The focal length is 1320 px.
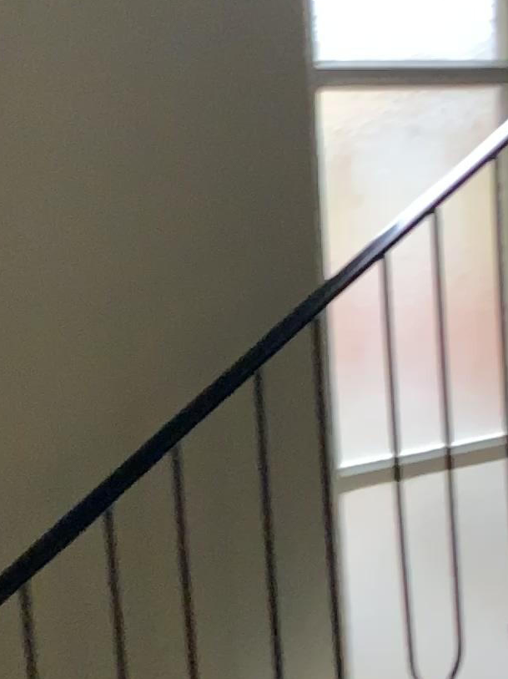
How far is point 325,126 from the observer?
2894mm

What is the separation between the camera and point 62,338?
7.29 feet

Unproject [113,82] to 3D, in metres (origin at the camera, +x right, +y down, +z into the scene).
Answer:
(-0.24, -0.44, 2.27)

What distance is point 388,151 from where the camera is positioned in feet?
9.77

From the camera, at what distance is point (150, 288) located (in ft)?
7.63

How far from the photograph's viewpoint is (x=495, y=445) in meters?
3.03

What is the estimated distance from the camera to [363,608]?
10.1 ft

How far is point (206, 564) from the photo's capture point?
2401mm

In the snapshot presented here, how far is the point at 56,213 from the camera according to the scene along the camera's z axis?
7.25ft

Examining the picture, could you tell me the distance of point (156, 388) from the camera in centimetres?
234

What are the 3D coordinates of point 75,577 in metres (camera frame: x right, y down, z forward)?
(-0.31, 0.41, 2.24)
